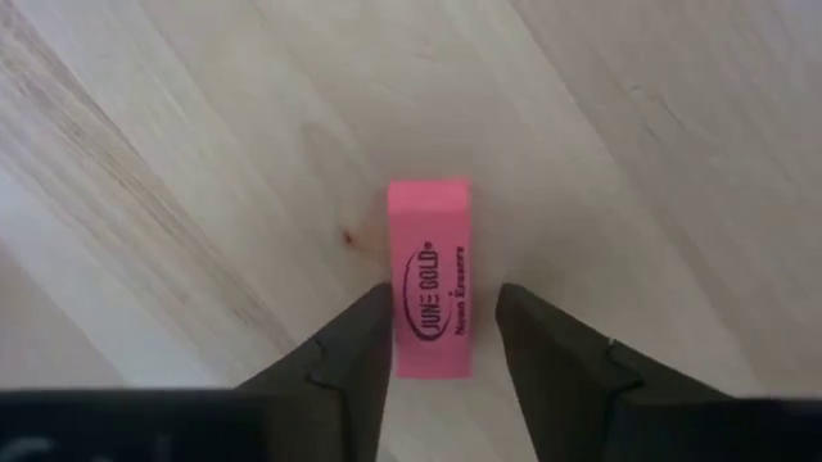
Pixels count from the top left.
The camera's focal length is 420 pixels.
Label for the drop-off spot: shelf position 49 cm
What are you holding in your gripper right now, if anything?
Nothing, the fingers are open
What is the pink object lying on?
The pink object is lying on a wooden surface.
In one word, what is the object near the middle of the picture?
Eraser
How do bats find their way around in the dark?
Many bats use echolocation, making sounds and listening for the echoes.
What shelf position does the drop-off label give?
The label gives a shelf position of 49 cm.
